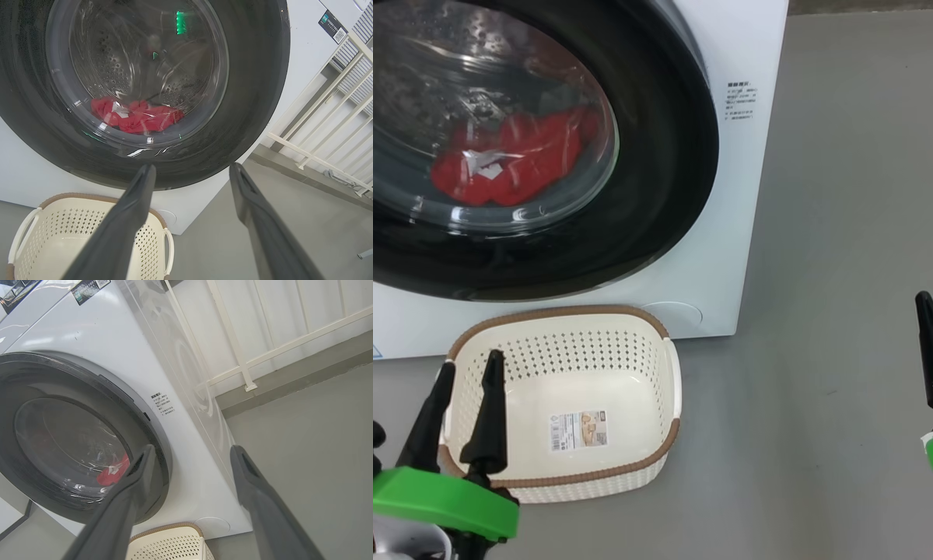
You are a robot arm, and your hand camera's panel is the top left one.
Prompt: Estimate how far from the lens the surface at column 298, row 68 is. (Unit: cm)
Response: ~33.5 cm

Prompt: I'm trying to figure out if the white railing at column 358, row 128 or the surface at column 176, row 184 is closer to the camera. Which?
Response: the surface at column 176, row 184

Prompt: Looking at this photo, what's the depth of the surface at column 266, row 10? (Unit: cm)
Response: ~24.3 cm

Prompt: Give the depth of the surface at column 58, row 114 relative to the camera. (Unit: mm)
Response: ~334 mm

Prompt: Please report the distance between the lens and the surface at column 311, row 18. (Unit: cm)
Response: ~28.9 cm

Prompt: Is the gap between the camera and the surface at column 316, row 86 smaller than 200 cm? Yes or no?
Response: yes

